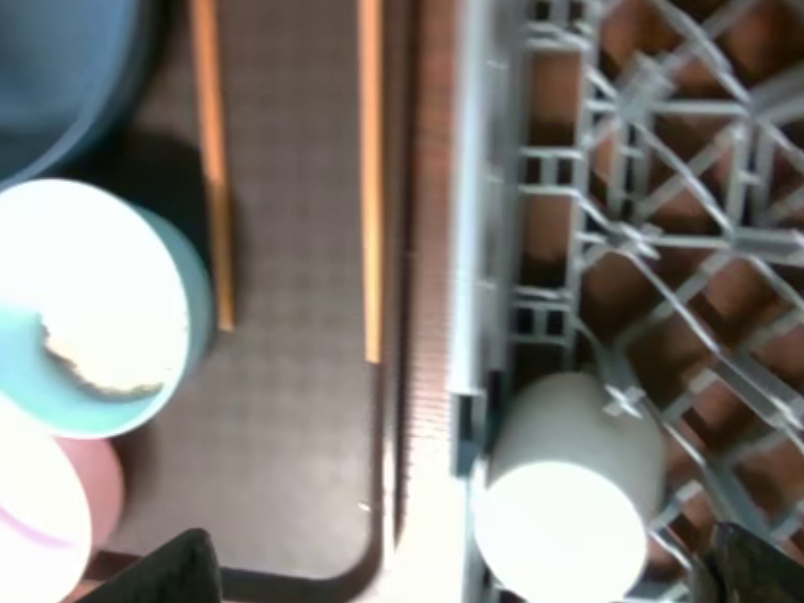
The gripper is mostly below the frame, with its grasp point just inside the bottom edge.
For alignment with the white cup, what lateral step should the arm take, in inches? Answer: 1.6 inches to the right
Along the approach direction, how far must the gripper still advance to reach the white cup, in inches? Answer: 4.2 inches
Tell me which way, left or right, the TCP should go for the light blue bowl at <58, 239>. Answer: left
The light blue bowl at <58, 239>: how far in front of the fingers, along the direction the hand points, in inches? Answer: 9.0 inches
